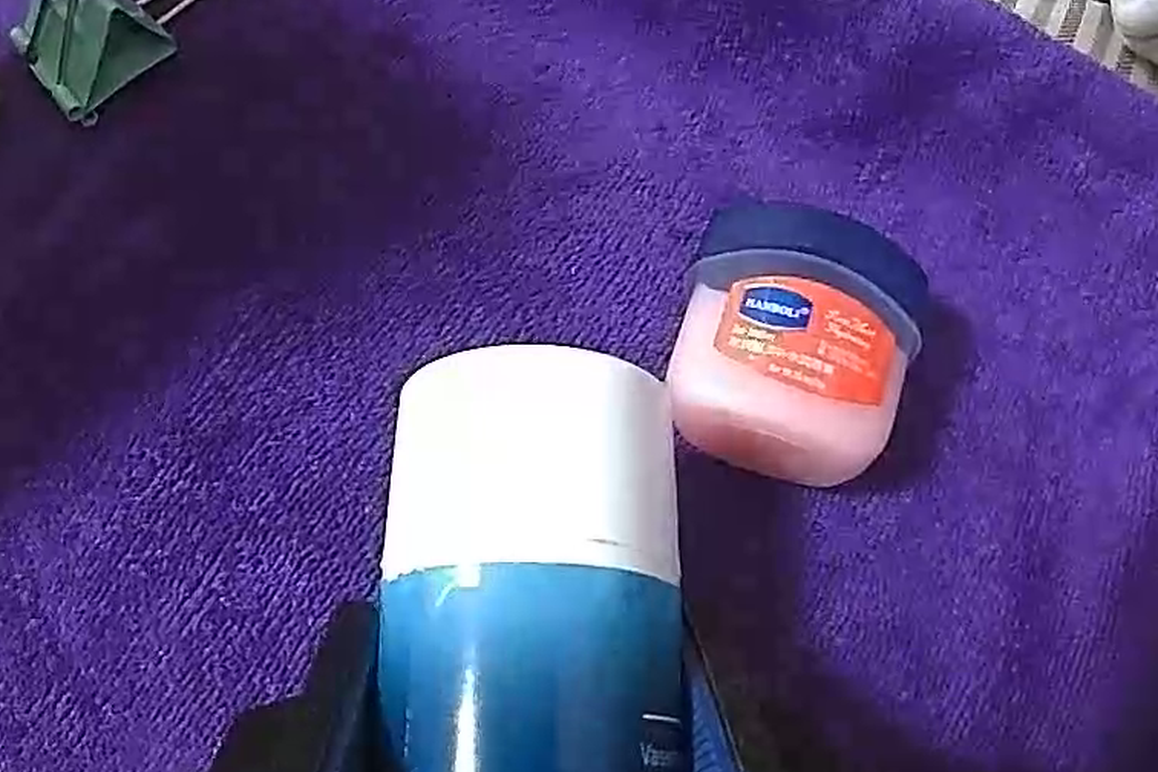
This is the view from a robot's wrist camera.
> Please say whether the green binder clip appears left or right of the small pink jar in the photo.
left
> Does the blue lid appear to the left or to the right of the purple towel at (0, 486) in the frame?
right
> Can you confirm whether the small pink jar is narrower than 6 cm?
Yes
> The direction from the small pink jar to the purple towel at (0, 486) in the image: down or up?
down
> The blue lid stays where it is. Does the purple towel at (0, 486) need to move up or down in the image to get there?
up
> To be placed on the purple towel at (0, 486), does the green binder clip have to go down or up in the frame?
down
